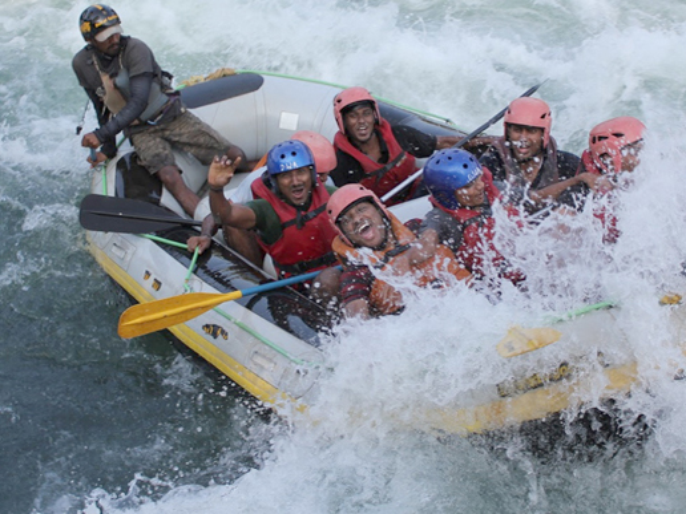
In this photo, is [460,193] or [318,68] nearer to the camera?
[460,193]

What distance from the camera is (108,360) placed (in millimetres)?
5816

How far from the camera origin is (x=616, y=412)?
160 inches

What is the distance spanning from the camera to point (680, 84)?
8.21m

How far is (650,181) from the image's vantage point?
4.30m

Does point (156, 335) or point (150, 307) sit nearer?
point (150, 307)

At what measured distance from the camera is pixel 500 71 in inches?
346

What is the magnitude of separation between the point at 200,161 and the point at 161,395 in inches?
65.6

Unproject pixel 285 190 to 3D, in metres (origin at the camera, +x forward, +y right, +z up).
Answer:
(4.82, -0.30, 0.35)

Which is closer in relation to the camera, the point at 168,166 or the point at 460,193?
the point at 460,193

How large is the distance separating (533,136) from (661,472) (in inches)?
73.8

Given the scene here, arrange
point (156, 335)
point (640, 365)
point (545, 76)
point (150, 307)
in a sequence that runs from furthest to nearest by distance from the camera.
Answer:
point (545, 76)
point (156, 335)
point (150, 307)
point (640, 365)

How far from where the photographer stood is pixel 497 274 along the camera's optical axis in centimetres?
434

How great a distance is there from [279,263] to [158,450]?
49.4 inches

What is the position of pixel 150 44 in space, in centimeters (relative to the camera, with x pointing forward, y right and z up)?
(982, -204, 227)

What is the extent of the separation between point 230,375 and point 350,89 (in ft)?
5.95

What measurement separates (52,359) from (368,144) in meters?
2.42

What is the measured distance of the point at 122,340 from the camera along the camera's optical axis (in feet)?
19.5

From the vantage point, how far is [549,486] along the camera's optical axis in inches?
178

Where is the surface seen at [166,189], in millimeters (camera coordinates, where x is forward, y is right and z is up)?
(5958, -1136, 439)

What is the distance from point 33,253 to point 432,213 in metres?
3.58

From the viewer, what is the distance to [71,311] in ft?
20.4

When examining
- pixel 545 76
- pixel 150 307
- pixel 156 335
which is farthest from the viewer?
pixel 545 76
